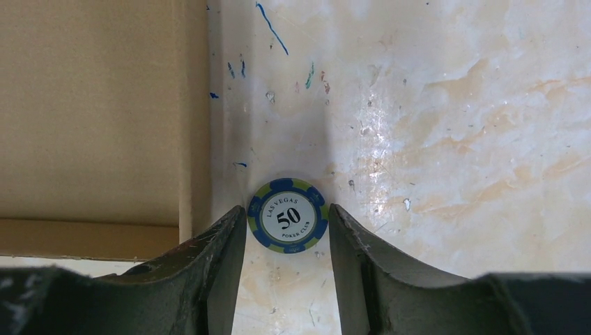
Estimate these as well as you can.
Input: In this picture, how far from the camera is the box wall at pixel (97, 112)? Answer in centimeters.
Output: 14 cm
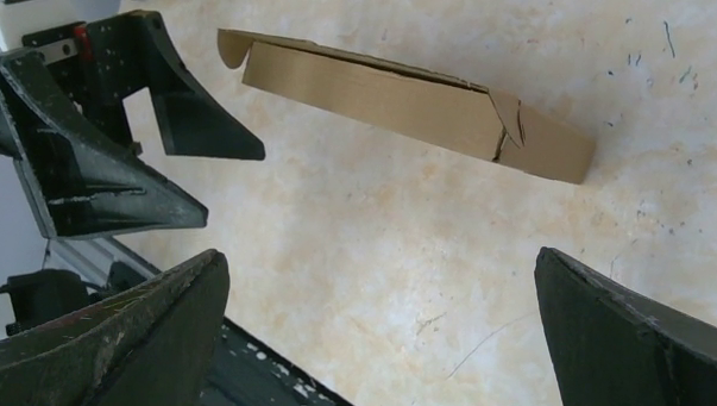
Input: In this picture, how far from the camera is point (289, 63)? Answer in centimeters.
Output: 32 cm
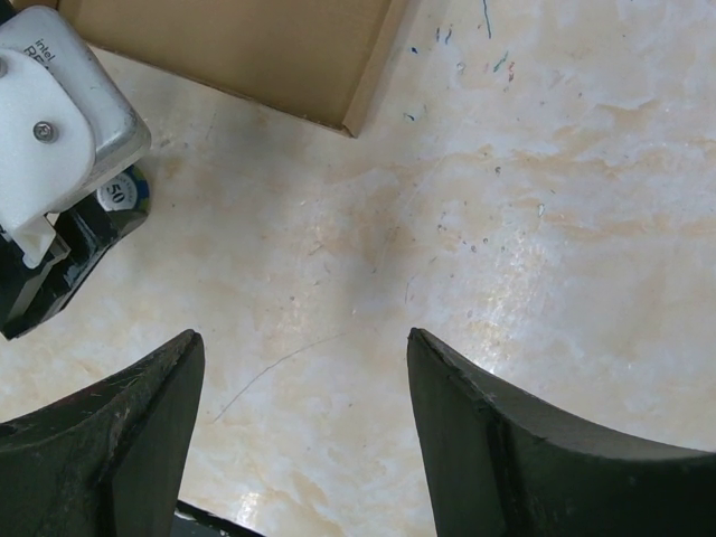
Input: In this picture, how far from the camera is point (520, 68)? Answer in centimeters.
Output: 25 cm
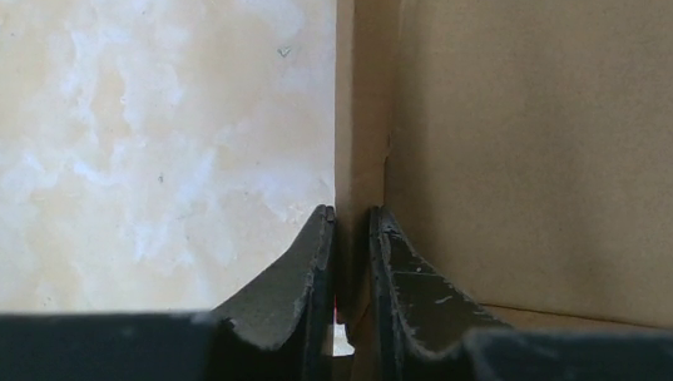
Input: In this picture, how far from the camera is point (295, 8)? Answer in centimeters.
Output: 17 cm
